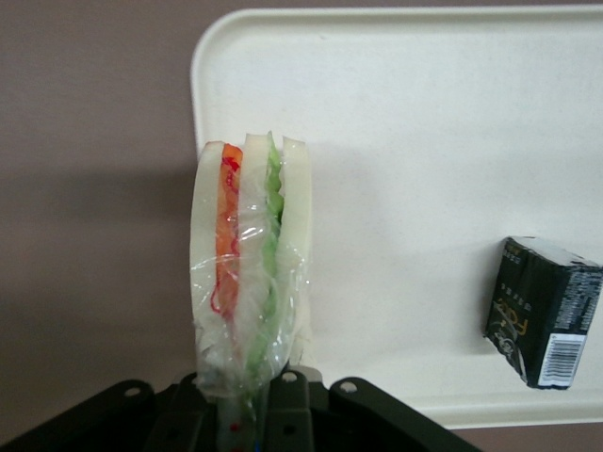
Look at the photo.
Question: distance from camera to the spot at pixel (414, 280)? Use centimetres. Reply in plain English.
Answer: The distance from the camera to the spot at pixel (414, 280) is 24.2 centimetres.

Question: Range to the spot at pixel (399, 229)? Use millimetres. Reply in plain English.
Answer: The spot at pixel (399, 229) sits 232 millimetres from the camera.

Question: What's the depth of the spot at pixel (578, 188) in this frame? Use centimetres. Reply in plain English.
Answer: In camera coordinates, the spot at pixel (578, 188) has a depth of 23.0 centimetres.

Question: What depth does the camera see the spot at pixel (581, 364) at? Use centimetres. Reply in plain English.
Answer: In this image, the depth of the spot at pixel (581, 364) is roughly 26.3 centimetres.

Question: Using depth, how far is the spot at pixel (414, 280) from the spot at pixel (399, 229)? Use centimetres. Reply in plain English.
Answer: The vector from the spot at pixel (414, 280) to the spot at pixel (399, 229) has a length of 3.7 centimetres.

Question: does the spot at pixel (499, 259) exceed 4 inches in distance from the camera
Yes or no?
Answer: Yes.

